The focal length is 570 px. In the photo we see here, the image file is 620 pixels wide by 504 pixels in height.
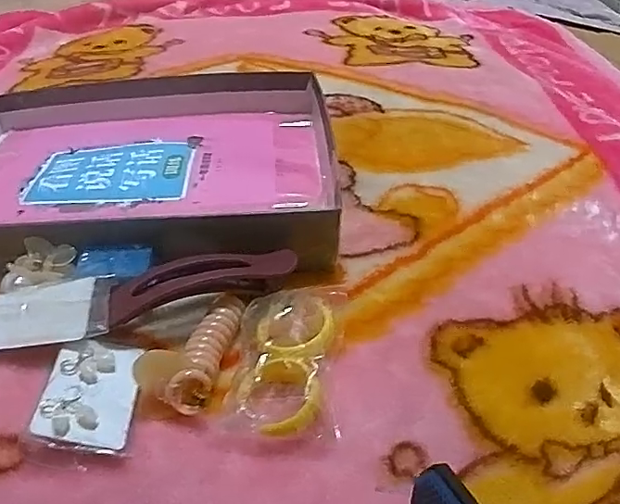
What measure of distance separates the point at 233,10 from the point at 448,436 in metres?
0.709

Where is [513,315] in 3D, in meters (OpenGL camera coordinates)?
(0.114, -0.032, -0.299)

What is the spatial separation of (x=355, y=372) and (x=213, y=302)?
8.2 centimetres

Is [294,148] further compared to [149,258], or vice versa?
[294,148]

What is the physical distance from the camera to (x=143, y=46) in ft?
2.188

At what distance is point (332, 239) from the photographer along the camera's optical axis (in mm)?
315

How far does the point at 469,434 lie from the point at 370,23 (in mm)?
636

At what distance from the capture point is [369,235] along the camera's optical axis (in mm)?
357

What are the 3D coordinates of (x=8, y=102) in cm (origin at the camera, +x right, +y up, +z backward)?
(-27.5, 14.9, -47.0)

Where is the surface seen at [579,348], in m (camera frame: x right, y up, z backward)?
(0.150, -0.047, -0.283)

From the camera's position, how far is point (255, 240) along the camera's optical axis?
0.310 meters

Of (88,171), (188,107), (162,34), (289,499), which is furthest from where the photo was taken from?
(162,34)

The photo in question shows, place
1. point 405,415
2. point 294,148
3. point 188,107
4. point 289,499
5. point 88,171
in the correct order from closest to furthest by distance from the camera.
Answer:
point 289,499 < point 405,415 < point 88,171 < point 294,148 < point 188,107

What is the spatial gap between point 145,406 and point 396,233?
19.5 cm

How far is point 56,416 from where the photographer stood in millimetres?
210

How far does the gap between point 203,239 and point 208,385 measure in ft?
0.318

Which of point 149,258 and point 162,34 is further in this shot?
point 162,34

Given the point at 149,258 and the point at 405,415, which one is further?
the point at 149,258

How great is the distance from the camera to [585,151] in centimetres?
47.2

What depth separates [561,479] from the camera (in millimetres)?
222

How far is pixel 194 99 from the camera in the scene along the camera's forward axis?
48.7 centimetres

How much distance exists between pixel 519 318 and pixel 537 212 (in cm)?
12.1

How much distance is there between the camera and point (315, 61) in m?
0.611
